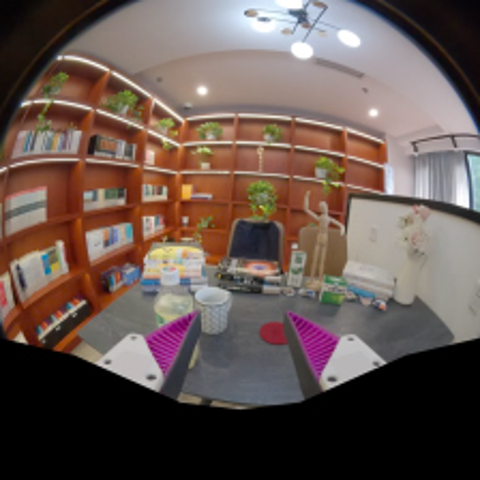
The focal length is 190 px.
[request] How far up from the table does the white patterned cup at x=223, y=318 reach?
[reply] 9.4 centimetres
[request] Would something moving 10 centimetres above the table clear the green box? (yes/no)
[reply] Yes
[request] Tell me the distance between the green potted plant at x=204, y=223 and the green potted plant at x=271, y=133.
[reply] 164.4 centimetres
